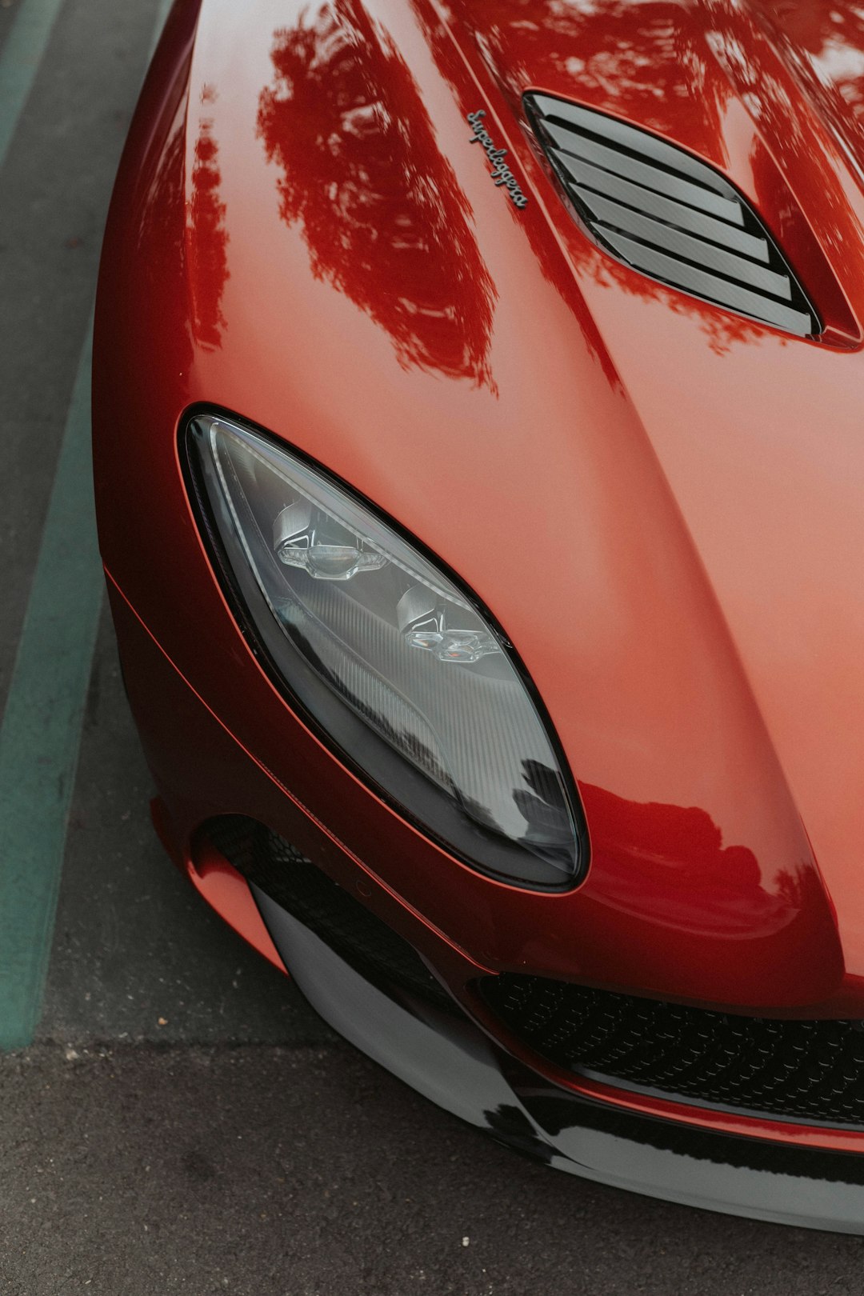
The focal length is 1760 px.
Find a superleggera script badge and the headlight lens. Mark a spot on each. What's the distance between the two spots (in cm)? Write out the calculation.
Superleggera script badge: at (496, 160), depth ≈ 175.1 cm
Headlight lens: at (389, 660), depth ≈ 156.7 cm
Offset across the image ≈ 50.7 cm
Depth offset = 175.1 − 156.7 = 18.4 cm
Distance = √(offset across the image² + depth offset²) = √(50.7² + 18.4²) = 53.9 cm
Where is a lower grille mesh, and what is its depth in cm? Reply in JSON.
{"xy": [322, 906], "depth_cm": 171.4}
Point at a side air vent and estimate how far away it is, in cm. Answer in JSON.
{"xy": [669, 214], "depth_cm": 175.2}
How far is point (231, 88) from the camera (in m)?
1.84
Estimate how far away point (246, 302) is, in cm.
166.3
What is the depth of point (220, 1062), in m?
1.89
